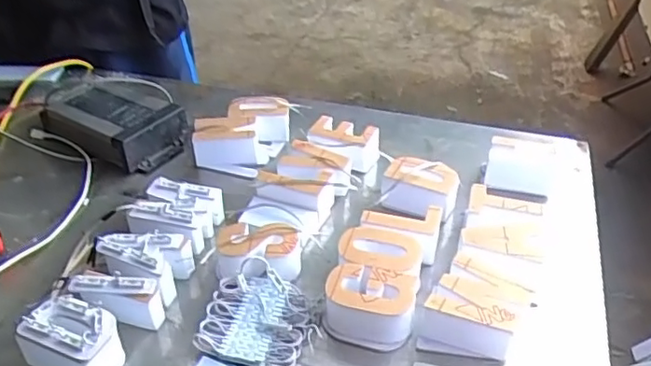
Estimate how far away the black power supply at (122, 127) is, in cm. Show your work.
Edge pixels: (55, 92), (180, 153)
True span ≈ 19.5 cm
Apparent span = sqrt((180 - 55)^2 + (153 - 92)^2) = 139 px
Focal length ≈ 610 px
Depth = focal length * true span / apparent span = 610 * 19.5 / 139 = 85.6 cm
